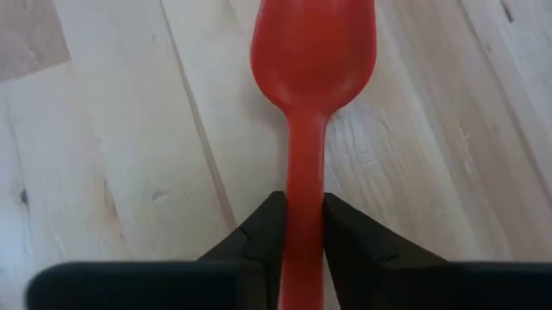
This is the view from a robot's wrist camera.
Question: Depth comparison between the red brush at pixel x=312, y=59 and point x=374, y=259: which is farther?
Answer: the red brush at pixel x=312, y=59

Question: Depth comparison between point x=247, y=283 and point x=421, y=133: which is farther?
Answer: point x=421, y=133

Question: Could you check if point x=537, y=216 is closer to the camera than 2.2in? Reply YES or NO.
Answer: NO

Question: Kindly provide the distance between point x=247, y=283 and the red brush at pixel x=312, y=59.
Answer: 3.2in

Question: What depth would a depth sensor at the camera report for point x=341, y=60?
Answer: 3.9in

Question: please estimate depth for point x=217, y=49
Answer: 4.5in

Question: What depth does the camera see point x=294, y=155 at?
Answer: 3.9in

